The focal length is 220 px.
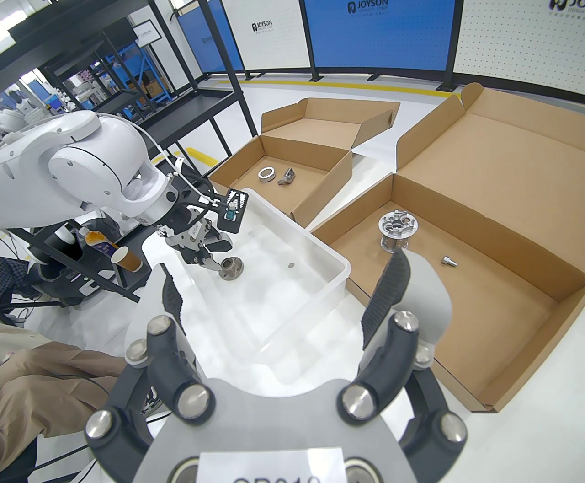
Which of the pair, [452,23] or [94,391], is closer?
[94,391]

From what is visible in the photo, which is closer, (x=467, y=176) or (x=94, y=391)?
(x=467, y=176)

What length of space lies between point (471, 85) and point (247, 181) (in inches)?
21.83

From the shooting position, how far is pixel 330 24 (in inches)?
72.54

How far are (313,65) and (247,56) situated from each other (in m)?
1.214

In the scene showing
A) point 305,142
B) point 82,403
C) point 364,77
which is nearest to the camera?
point 305,142

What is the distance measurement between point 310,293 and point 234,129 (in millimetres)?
2315

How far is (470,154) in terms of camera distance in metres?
0.364

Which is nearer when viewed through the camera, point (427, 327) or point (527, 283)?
point (427, 327)

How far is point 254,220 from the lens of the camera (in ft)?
1.756

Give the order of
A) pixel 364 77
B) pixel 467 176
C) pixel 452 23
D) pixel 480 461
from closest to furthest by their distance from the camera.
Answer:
pixel 480 461 → pixel 467 176 → pixel 452 23 → pixel 364 77

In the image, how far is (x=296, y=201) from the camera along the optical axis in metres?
0.532

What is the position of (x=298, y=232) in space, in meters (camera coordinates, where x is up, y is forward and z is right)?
(0.010, 0.363, 0.017)

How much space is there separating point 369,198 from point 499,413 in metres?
0.348

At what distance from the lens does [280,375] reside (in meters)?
0.326

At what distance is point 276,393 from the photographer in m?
0.313

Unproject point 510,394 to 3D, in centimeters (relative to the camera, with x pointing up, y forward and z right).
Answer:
(-14.8, 19.1, 21.5)

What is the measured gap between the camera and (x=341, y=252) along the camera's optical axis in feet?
1.360

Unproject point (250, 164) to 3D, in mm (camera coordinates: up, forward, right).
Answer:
(234, 683, -118)

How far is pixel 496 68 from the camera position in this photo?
1268 millimetres

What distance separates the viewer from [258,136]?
0.666m

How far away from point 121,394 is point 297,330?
272 millimetres

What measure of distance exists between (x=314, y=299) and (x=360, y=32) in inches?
94.48
